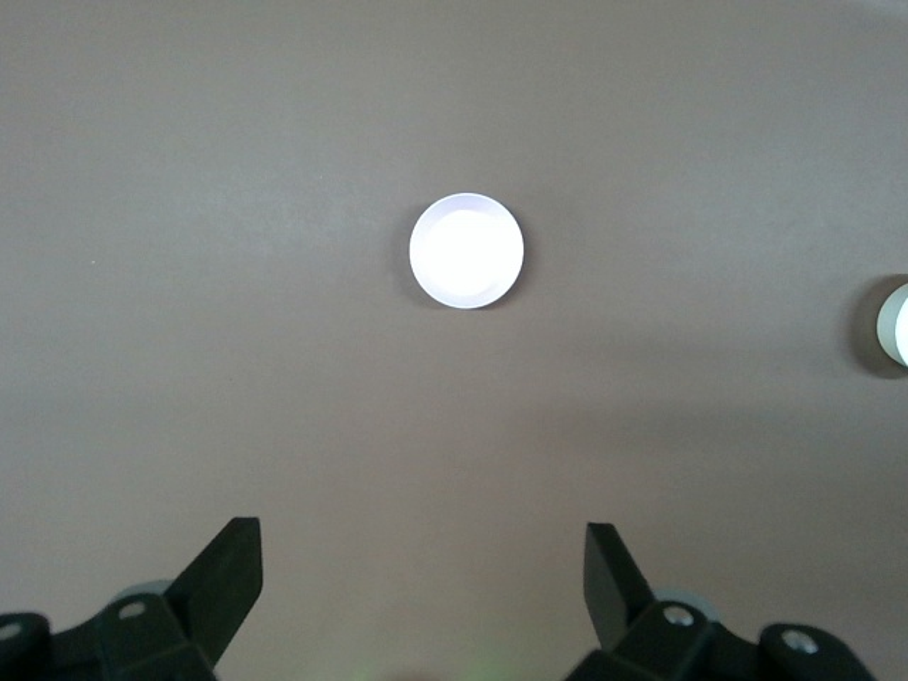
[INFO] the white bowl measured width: 12 cm
